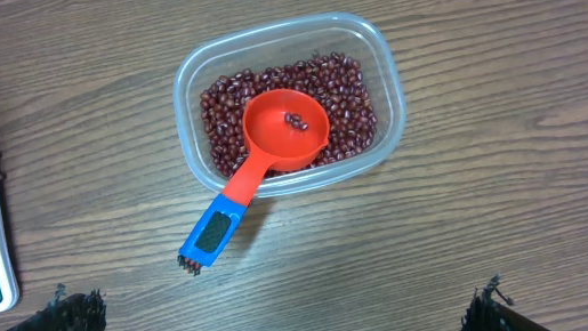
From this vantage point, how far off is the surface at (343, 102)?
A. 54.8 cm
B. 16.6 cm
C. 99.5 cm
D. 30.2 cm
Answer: D
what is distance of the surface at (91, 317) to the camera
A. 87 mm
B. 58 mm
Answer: A
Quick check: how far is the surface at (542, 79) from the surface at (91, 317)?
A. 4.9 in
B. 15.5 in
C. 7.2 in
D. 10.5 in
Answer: B
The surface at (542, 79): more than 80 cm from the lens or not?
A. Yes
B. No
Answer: B
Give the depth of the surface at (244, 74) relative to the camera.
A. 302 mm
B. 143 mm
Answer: A
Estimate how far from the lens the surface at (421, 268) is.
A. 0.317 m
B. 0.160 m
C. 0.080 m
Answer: A
